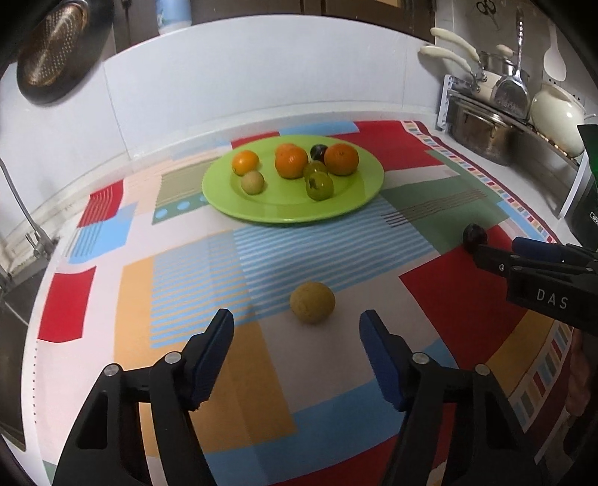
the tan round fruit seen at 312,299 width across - 2.6 cm
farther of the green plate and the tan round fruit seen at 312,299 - the green plate
